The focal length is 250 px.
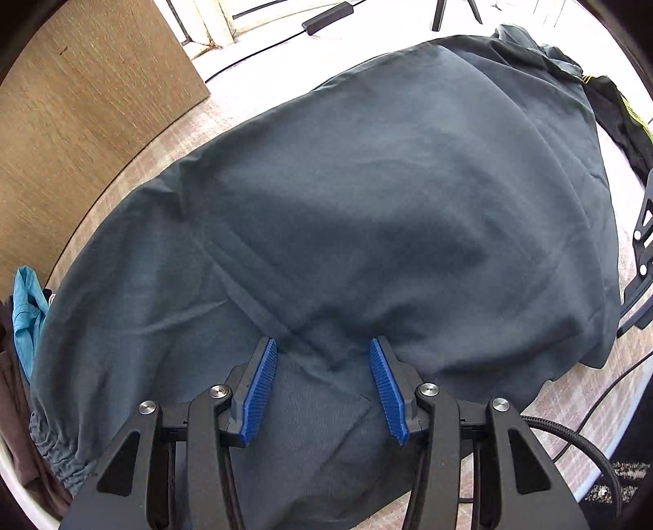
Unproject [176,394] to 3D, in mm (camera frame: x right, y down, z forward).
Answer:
(-78, 64, 108)

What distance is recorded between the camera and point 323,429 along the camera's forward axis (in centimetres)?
10.3

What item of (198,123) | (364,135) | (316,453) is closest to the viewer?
(316,453)

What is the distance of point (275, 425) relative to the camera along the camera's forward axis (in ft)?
0.342

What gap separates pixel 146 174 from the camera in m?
0.158

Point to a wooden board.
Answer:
(82, 102)

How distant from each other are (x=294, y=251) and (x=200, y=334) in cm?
6.4

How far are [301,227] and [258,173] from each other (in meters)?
0.041

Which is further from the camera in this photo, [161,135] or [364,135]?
[161,135]

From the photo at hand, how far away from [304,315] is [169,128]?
0.205 m

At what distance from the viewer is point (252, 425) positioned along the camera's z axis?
7.0 centimetres

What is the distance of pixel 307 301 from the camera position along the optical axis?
11.5 cm

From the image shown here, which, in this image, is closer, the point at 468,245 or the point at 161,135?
the point at 468,245

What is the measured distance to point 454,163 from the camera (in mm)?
117

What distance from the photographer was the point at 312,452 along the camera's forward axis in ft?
0.328

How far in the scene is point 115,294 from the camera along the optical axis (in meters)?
0.116

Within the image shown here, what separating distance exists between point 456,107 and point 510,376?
0.174 metres

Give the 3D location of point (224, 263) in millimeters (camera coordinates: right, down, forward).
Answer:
(-50, -7, 123)
